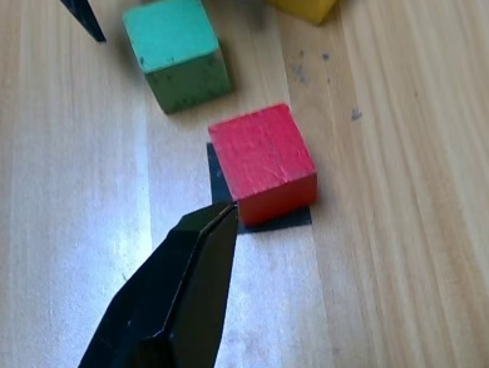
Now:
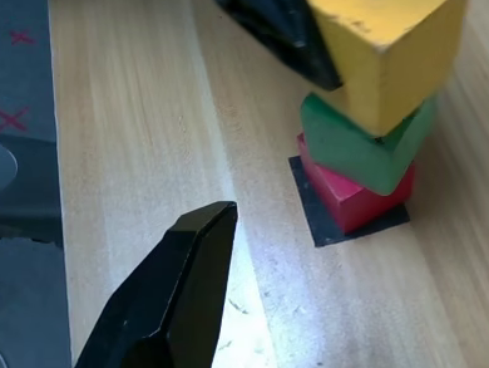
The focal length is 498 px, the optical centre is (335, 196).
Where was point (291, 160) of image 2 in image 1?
[208, 145]
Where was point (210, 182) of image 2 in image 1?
[125, 155]
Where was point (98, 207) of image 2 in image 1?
[7, 162]
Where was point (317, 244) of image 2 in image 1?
hidden
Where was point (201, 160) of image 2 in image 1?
[120, 130]
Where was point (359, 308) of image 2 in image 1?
[245, 301]
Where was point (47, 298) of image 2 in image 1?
out of view
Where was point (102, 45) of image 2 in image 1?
out of view
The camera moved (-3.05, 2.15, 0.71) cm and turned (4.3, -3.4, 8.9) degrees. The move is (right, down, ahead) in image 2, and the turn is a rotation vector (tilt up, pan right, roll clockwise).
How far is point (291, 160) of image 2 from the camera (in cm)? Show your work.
Match in image 1: (208, 145)
Lens distortion: small
Corrected for the turn = (208, 145) rotated by (-4.3, 3.4, -8.9) degrees = (236, 200)
Parallax in x = 236 − 291 = -55 px
Pixels from centre = 236 − 335 = -99 px
Depth = (focal length × move right − pixels from centre × move ahead) / parallax = (498 × (-3.05) − (-99) × 0.71) / (-55) = (-1518.9 − (-70.29)) / (-55) = -1448.61 / (-55) = 26.3 cm
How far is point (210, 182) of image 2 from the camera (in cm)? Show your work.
Match in image 1: (125, 155)
Lens distortion: small
Corrected for the turn = (125, 155) rotated by (-4.3, 3.4, -8.9) degrees = (158, 223)
Parallax in x = 158 − 210 = -52 px
Pixels from centre = 158 − 335 = -177 px
Depth = (focal length × move right − pixels from centre × move ahead) / parallax = (498 × (-3.05) − (-177) × 0.71) / (-52) = (-1518.9 − (-125.67)) / (-52) = -1393.23 / (-52) = 26.8 cm
